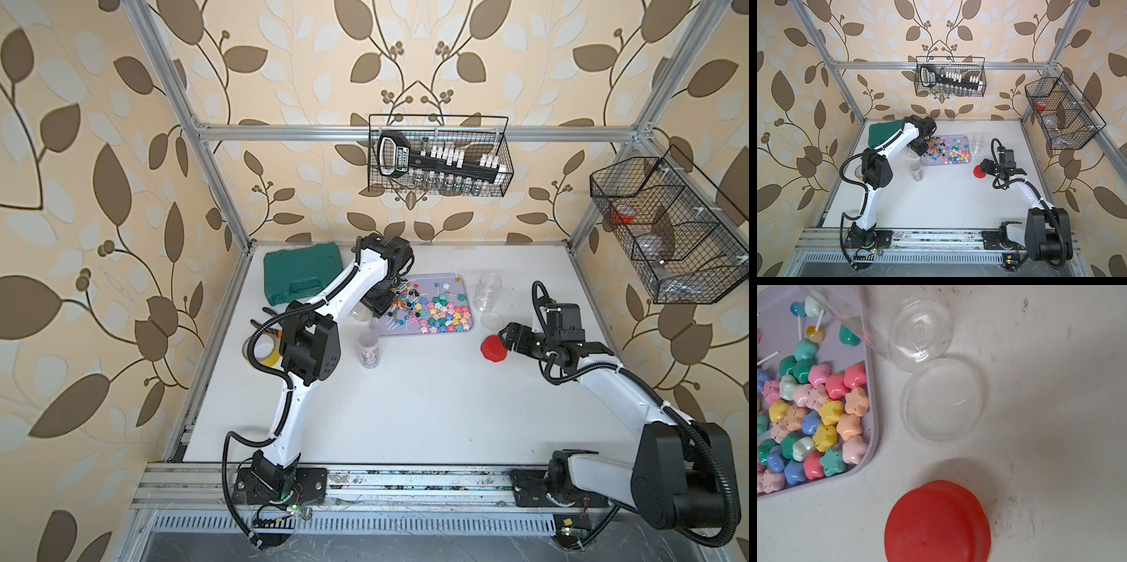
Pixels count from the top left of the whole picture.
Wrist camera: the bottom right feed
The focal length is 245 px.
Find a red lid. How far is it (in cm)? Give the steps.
Position in the image: (936, 538)
Edges: (887, 561), (986, 518)
Size in the image = √((986 − 887)² + (561 − 518)²) = 108 px
Actual size ≈ 7.2 cm
Depth = focal length × actual size / size in the image = 245 × 7.2 / 108 = 16.3 cm
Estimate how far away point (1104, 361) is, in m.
0.16
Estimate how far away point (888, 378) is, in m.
0.22
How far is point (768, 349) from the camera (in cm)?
28.3
